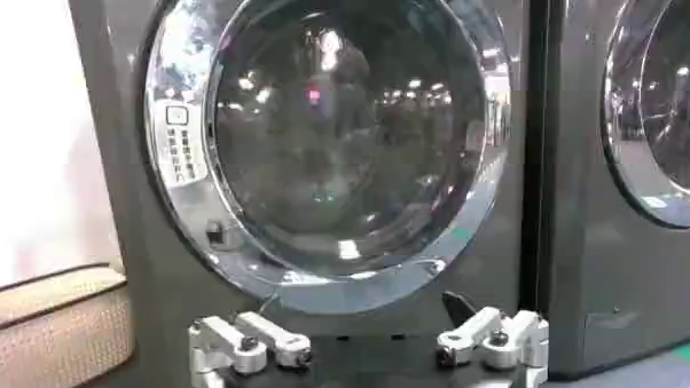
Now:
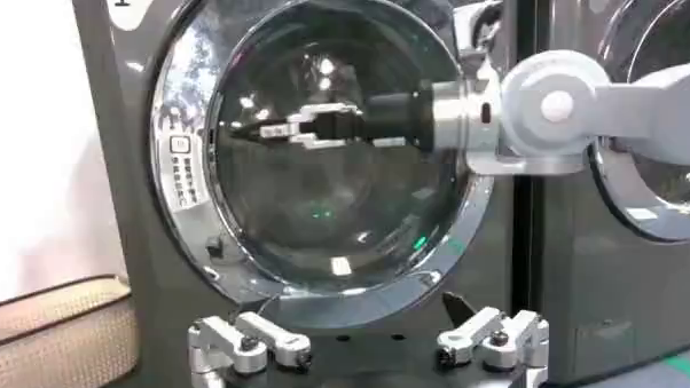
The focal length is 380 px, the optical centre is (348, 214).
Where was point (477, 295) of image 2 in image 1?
[484, 284]
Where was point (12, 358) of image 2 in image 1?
[1, 347]
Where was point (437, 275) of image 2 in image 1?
[441, 263]
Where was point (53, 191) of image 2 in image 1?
[45, 177]
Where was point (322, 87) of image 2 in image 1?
[325, 65]
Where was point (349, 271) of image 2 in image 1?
[355, 255]
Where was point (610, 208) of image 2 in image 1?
[623, 195]
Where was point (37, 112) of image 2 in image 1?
[27, 95]
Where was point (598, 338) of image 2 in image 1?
[605, 328]
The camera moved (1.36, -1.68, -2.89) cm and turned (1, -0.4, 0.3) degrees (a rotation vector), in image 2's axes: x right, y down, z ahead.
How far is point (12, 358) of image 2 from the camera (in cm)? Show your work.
Match in image 1: (1, 347)
Lens distortion: small
Without the rotation = (1, 347) rotated by (-1, 0.4, -0.3) degrees = (4, 355)
Parallax in x = 4 - 12 = -8 px, too small to triangulate
Estimated depth: about 79.6 cm
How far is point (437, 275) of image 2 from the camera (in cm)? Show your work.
Match in image 1: (441, 263)
Lens distortion: small
Without the rotation = (441, 263) rotated by (-1, 0.4, -0.3) degrees = (444, 269)
Parallax in x = 444 - 437 = 7 px, too small to triangulate
Estimated depth: about 68.1 cm
